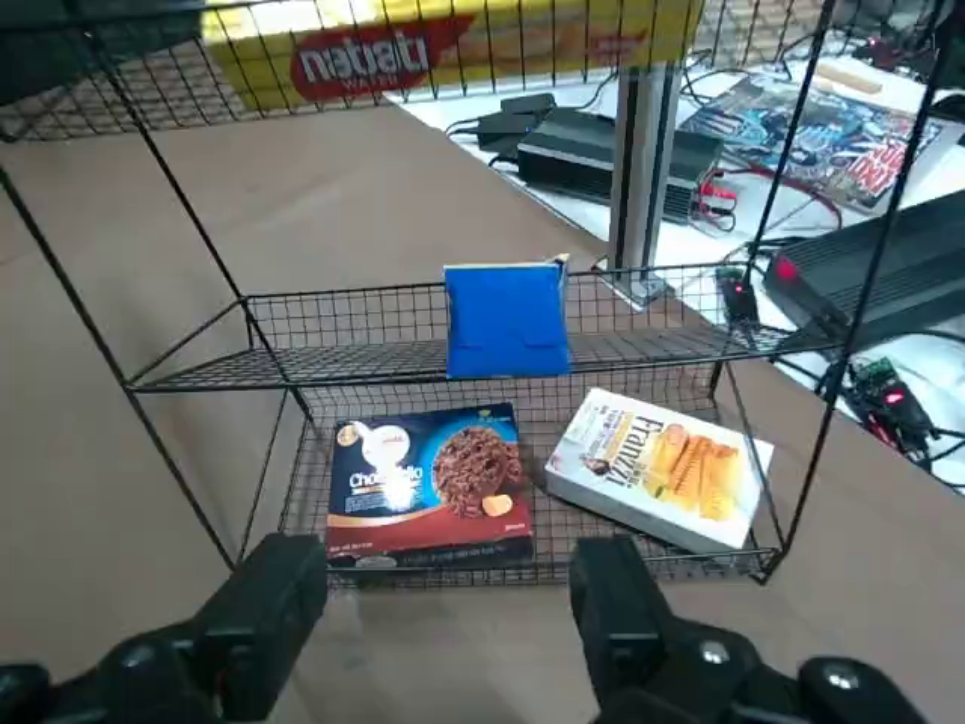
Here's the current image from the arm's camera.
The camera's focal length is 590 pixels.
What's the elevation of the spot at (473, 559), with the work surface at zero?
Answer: roughly 3.5 centimetres
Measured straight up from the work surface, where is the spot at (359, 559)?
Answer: roughly 5.7 centimetres
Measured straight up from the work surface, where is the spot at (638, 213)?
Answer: roughly 10.8 centimetres
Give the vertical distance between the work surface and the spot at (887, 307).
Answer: roughly 5.1 centimetres
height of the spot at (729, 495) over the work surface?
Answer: roughly 5.5 centimetres
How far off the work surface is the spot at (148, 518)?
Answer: roughly 0.0 centimetres
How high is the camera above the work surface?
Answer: roughly 47.0 centimetres
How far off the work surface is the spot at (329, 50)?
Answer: roughly 37.9 centimetres
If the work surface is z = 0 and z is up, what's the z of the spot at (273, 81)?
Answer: roughly 36.9 centimetres
